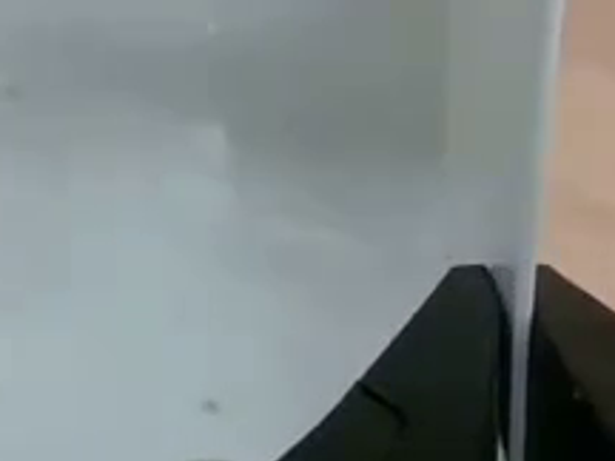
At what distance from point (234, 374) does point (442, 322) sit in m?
0.087

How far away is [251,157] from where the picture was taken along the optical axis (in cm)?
15.7

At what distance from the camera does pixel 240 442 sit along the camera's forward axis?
6.88 inches

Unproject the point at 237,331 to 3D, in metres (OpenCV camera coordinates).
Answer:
(-0.012, 0.017, 0.167)

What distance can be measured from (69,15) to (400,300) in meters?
0.073

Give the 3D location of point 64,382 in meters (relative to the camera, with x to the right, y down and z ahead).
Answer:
(-0.041, 0.026, 0.167)

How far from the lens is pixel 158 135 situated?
0.155 meters

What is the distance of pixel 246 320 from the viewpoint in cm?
16.7

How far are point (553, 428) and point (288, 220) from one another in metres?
0.084

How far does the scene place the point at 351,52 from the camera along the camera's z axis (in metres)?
0.153

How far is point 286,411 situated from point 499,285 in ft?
0.268

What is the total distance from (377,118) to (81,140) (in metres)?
0.048

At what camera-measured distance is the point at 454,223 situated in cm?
16.4

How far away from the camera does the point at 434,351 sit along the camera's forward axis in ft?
0.268

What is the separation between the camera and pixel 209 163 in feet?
0.515

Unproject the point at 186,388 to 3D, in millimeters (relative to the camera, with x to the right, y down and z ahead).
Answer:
(-20, 27, 170)

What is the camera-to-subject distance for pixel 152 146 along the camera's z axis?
155 mm
